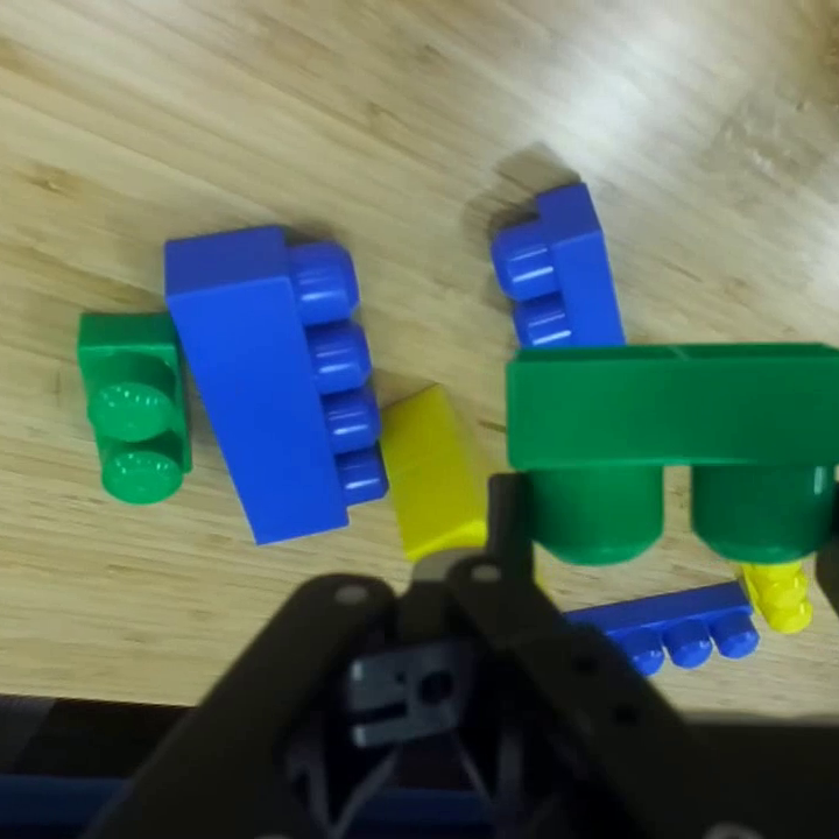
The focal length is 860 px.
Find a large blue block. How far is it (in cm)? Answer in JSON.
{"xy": [255, 386], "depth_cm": 28.8}
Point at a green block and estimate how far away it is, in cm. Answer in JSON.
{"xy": [692, 407], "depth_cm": 13.5}
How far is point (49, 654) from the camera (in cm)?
41.0
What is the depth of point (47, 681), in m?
0.42
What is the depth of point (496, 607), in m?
0.11
